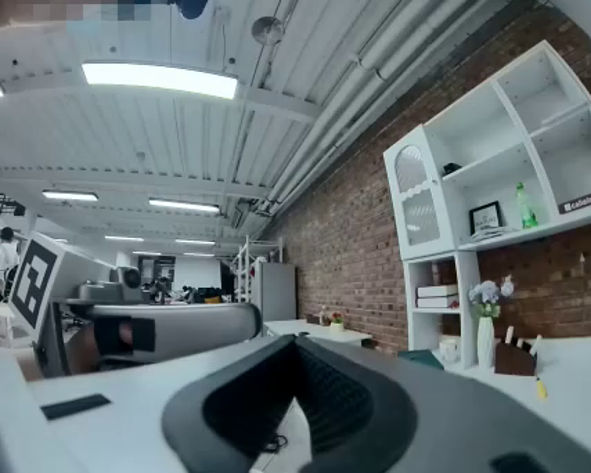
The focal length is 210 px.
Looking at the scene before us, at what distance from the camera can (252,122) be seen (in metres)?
2.142

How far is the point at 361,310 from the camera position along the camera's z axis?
1710 mm

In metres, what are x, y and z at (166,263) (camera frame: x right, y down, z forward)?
(-2.748, 0.580, 4.050)

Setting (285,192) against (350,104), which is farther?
(285,192)

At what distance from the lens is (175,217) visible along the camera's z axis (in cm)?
387.0

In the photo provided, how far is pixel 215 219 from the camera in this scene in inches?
166.91

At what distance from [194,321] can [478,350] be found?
3.481 ft

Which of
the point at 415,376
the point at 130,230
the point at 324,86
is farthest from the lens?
the point at 130,230

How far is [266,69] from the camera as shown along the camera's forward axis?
154.0 cm

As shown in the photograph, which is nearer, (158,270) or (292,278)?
(292,278)

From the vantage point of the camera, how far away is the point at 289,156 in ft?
9.161

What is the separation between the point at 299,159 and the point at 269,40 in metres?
1.308

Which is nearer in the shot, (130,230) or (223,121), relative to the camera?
(223,121)

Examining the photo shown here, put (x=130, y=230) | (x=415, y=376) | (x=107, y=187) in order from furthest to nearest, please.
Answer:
(x=130, y=230)
(x=107, y=187)
(x=415, y=376)

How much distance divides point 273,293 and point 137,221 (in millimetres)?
3337

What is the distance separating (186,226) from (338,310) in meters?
3.524

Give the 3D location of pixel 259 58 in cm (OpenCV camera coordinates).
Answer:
(-30.0, -147.4, 140.7)

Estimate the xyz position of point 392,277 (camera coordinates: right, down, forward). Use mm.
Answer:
(714, 303, 1443)

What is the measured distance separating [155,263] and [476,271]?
196.30 inches

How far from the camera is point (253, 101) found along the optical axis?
165.5 cm

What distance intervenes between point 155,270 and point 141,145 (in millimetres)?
2698

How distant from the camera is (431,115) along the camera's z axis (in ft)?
3.790

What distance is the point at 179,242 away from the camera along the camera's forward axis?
13.340 feet
